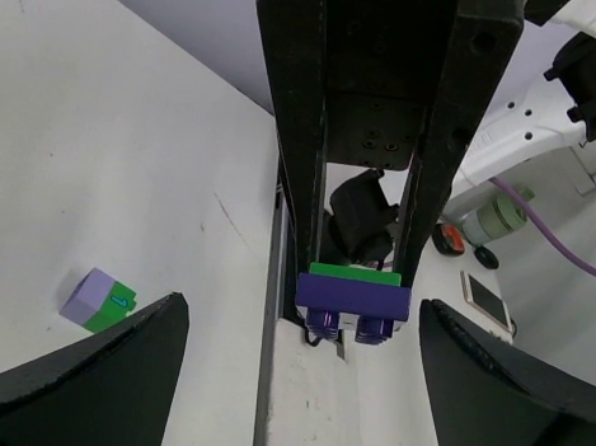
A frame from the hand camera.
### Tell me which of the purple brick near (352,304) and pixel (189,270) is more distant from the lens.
Pixel (189,270).

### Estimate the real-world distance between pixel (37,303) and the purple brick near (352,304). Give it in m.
0.32 meters.

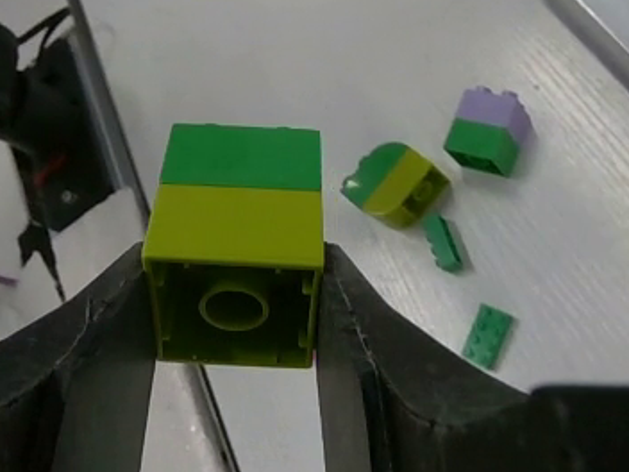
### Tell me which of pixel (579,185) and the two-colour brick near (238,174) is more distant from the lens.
Pixel (579,185).

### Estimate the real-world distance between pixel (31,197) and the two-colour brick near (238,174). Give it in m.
0.57 meters.

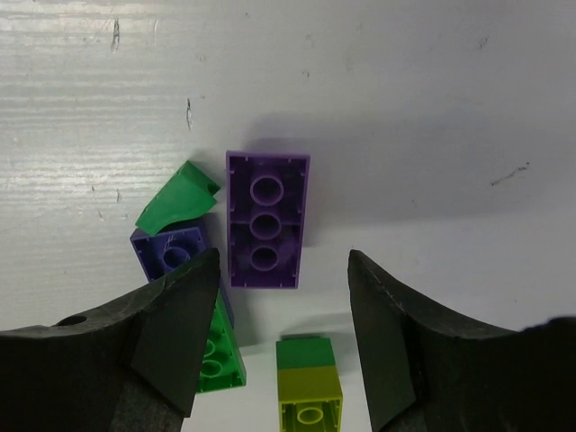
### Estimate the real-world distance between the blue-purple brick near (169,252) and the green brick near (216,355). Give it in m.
0.06 meters.

